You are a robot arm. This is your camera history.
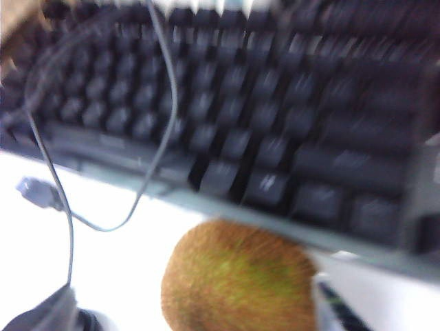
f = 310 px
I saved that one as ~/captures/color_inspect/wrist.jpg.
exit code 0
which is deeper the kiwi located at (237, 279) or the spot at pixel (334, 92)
the spot at pixel (334, 92)

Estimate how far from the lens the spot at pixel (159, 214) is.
19.5 cm

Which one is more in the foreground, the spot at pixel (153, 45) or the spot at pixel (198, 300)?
the spot at pixel (198, 300)

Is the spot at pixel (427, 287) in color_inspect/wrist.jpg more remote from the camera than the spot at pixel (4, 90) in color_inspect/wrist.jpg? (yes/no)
no

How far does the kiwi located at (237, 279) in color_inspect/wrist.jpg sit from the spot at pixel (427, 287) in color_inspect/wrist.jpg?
9.2 cm

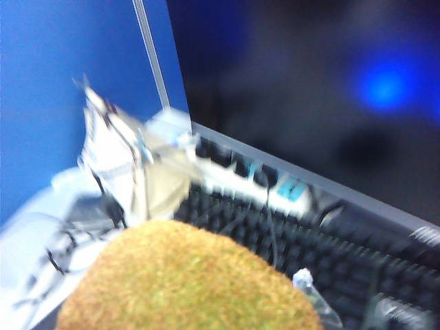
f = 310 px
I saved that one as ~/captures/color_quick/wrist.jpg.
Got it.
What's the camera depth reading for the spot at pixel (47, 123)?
51.8 cm

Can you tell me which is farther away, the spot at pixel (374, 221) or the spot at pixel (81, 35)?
the spot at pixel (81, 35)

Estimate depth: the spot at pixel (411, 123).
24.0 cm

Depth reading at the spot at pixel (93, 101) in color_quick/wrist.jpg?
51.5 cm

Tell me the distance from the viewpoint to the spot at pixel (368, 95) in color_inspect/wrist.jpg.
15.2 cm

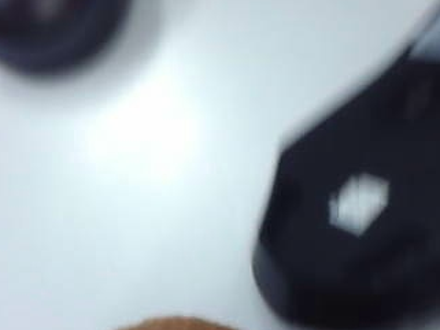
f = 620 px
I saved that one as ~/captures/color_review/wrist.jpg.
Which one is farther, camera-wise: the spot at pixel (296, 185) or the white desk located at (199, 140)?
the white desk located at (199, 140)

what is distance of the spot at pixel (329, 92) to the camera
19.2 cm

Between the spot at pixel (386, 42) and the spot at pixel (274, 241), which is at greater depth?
the spot at pixel (386, 42)

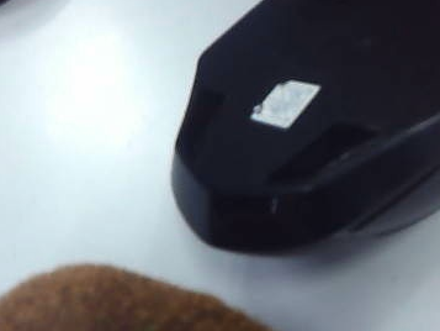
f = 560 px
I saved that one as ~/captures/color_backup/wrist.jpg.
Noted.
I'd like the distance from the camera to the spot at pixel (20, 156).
15.6 cm

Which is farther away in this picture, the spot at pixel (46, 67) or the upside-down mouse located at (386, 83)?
the spot at pixel (46, 67)

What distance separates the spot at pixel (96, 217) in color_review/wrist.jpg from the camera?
17.9 cm

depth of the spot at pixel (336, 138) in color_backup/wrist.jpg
9.1 cm

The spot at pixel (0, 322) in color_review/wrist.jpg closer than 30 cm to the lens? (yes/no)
yes

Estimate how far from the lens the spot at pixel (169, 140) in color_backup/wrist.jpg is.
15.1 cm

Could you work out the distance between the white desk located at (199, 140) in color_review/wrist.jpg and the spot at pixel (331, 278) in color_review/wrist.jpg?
8.8 cm

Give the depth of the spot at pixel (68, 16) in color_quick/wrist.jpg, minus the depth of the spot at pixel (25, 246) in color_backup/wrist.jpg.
34.3 cm

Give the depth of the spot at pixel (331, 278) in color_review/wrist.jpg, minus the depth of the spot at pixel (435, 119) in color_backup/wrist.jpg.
2.7 cm

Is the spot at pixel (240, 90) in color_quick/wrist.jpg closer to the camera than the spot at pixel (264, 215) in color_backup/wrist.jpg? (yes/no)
no

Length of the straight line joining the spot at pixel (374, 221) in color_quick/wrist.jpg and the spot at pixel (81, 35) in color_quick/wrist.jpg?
52.8 cm

